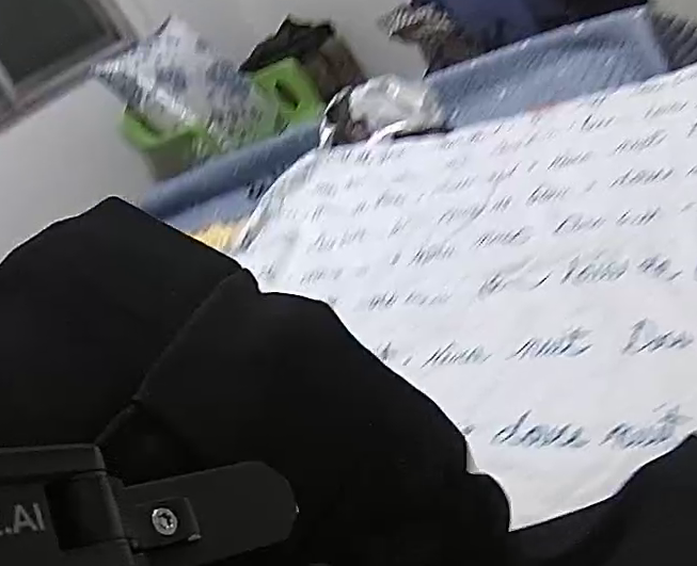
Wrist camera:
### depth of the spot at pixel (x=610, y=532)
Approx. 25.5cm.

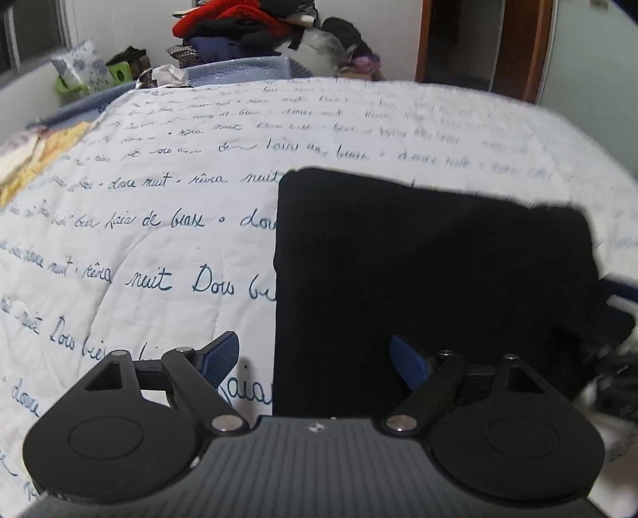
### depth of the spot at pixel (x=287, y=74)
Approx. 77.7cm.

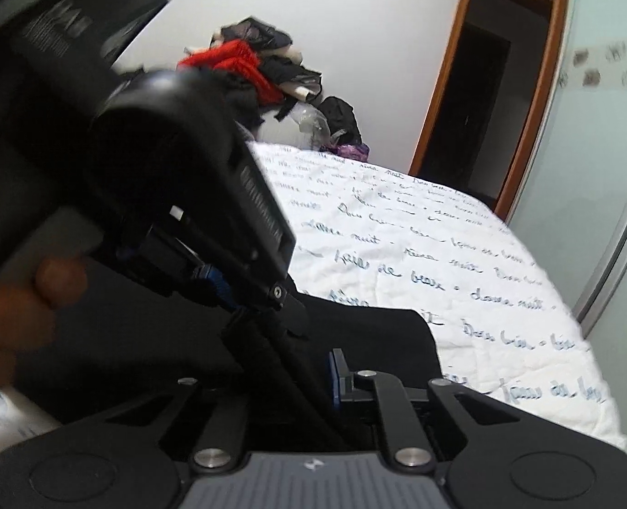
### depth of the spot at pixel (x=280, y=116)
Approx. 203.8cm.

